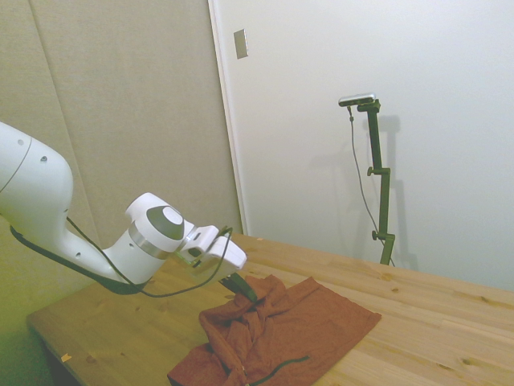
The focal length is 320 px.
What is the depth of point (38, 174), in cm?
41.6
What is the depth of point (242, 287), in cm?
71.7
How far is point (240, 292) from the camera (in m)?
0.727
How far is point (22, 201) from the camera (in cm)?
41.4
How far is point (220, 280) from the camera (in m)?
0.731
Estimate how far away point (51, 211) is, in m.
0.445
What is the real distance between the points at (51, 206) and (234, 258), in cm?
33.1
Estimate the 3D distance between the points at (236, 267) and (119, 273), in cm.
21.9
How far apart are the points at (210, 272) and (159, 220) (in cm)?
20.2
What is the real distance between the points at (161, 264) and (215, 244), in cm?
10.9
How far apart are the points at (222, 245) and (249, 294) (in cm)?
15.6
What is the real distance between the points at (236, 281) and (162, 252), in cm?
20.2
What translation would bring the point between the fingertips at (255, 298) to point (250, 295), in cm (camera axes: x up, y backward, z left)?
1.2, 1.4, 1.1
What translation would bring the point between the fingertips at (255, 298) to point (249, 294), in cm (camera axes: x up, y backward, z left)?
1.5, 1.7, 1.5
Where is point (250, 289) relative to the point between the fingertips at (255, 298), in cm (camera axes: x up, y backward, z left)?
2.6, 1.0, 1.3
